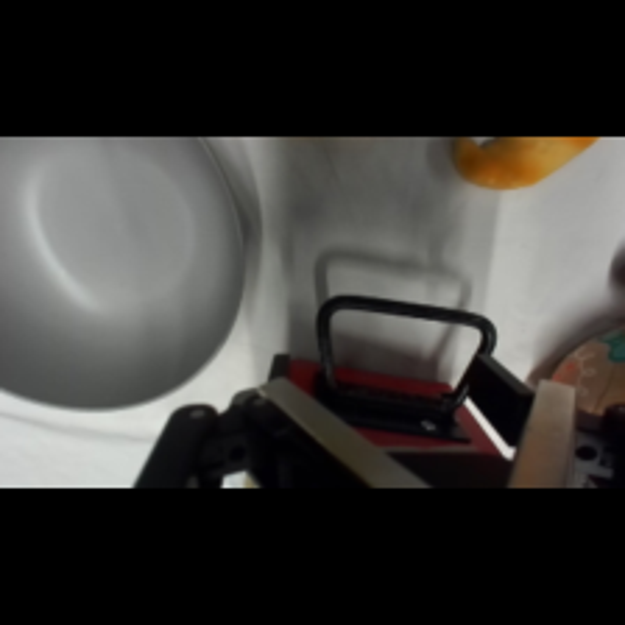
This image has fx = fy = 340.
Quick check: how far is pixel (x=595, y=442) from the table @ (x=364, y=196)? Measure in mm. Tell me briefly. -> I'd say 163 mm.
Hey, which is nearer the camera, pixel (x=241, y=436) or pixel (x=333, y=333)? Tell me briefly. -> Pixel (x=241, y=436) is nearer.
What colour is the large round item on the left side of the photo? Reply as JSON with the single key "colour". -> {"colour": "grey"}
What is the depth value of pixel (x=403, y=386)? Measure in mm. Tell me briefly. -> It's about 243 mm away.
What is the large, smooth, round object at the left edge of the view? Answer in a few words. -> A bowl or round dish
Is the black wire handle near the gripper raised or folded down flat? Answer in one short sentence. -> The black wire handle is raised.
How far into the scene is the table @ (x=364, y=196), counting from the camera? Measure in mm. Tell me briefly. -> It's about 207 mm away.
